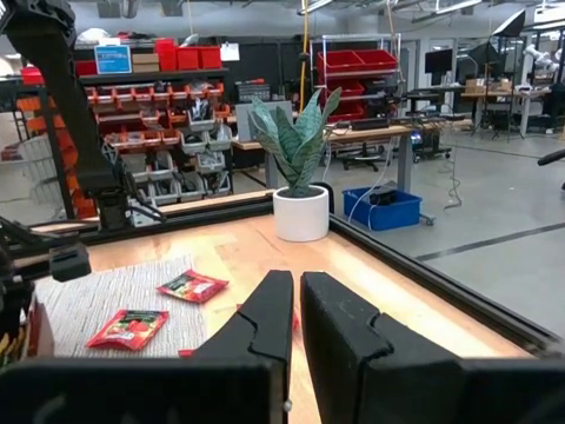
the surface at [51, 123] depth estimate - 255.7 cm
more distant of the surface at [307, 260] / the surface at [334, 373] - the surface at [307, 260]
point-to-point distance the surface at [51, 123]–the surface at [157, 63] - 87.6 cm
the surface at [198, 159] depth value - 256.0 cm
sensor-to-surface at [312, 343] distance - 8.9 cm
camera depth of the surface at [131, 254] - 63.1 cm
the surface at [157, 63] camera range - 245.0 cm
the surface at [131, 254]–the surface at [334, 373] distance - 61.9 cm
